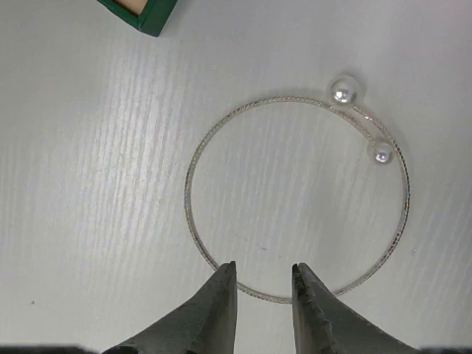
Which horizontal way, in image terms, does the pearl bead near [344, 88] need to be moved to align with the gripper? left
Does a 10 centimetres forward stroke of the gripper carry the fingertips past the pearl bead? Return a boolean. true
